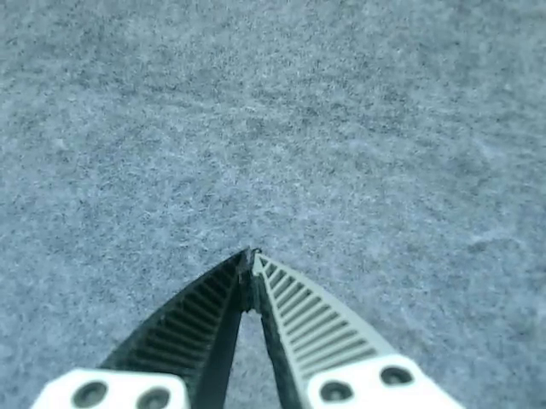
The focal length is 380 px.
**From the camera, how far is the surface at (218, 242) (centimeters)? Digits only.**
16.3

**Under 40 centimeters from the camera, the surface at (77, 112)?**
Yes

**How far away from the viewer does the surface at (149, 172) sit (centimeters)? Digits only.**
17.1

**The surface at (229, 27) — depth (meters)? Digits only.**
0.173

